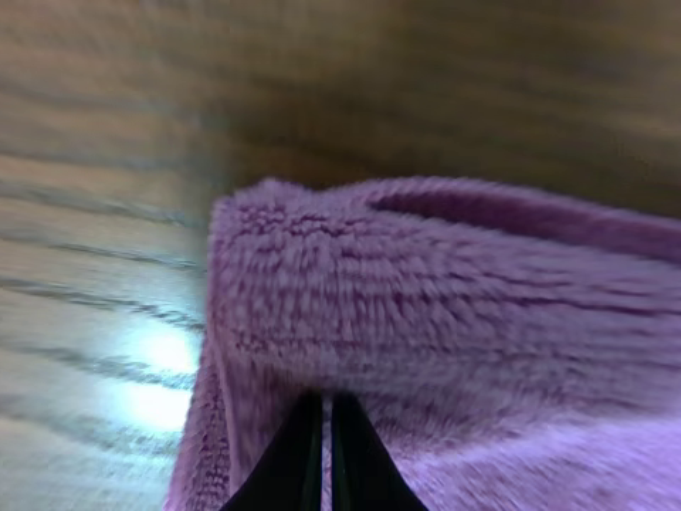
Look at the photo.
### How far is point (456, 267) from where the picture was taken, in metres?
0.097 m.

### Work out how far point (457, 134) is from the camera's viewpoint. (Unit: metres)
0.100 m.

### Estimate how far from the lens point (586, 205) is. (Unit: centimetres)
10.4 cm.

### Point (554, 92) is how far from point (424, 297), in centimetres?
5.2 cm.

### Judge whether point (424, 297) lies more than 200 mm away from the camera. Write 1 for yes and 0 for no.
0

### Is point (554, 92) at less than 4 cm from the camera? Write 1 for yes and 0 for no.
0

